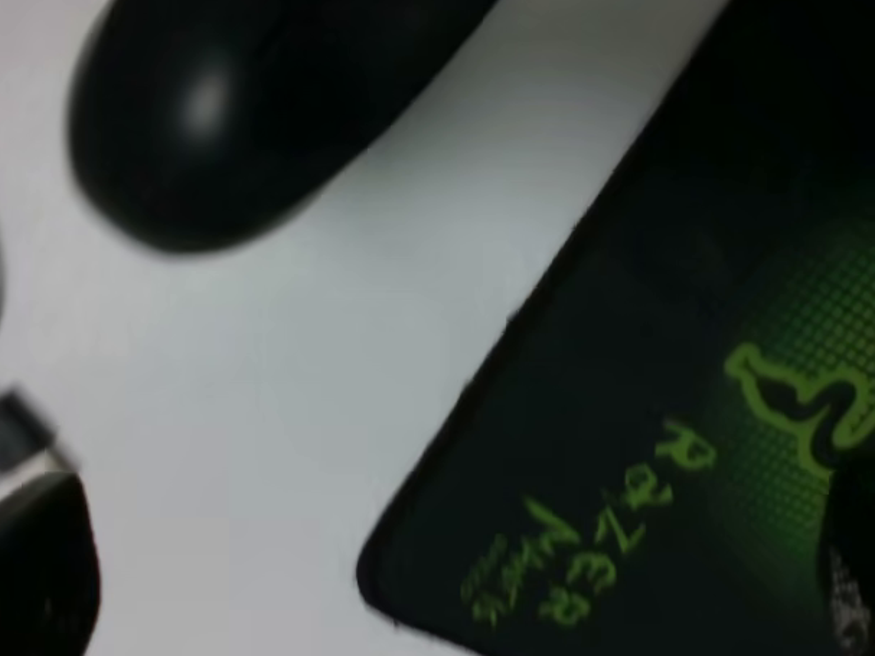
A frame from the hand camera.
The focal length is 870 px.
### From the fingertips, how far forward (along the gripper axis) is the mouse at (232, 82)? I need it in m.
0.054 m

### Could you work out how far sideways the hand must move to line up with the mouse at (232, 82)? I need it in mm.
Left 36 mm

